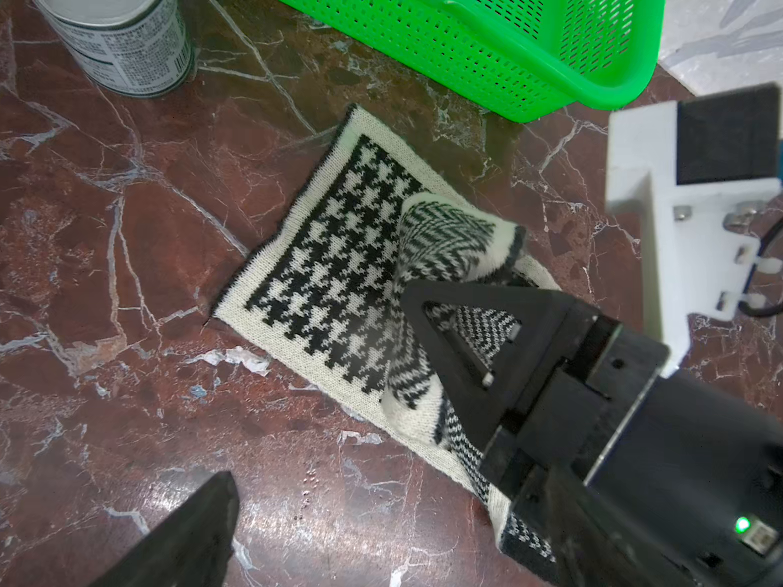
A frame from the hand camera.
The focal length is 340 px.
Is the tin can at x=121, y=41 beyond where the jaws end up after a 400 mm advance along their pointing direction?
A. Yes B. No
B. No
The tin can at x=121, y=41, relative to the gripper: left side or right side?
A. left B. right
A. left
